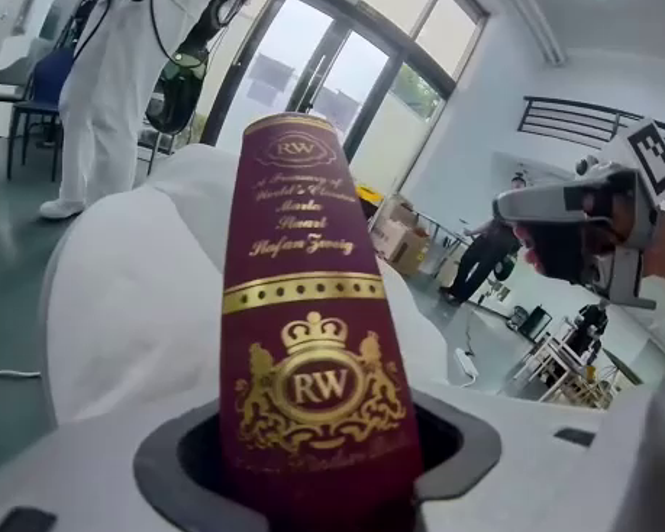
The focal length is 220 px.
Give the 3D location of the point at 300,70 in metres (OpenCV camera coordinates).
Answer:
(-0.329, -2.266, 2.032)

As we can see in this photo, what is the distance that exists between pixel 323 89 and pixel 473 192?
2871 millimetres

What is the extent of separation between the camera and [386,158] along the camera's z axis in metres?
2.92

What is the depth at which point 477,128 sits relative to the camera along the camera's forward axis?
276.9cm

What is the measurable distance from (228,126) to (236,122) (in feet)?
0.37

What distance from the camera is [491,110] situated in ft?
8.77

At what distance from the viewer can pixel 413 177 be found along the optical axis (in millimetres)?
3006

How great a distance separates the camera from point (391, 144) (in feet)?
9.31

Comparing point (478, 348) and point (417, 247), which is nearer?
point (478, 348)

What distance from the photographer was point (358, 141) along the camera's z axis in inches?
103.86

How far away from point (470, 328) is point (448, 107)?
3017 millimetres

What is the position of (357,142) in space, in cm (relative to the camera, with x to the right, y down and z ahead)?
(33.5, -160.5, 264.9)

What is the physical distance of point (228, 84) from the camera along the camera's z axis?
184.4 centimetres

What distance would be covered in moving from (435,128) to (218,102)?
2888mm

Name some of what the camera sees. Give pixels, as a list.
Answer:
- white seat [126, 294]

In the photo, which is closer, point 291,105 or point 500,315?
point 291,105

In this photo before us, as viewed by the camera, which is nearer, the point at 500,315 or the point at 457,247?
the point at 457,247

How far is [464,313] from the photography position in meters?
2.55
